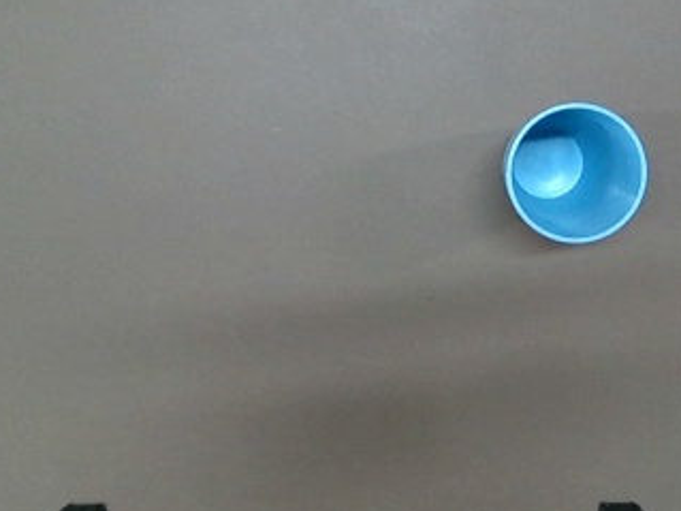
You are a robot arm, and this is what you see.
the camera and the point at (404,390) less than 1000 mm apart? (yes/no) yes
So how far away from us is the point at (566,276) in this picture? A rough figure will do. 22 in
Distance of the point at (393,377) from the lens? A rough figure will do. 23 in
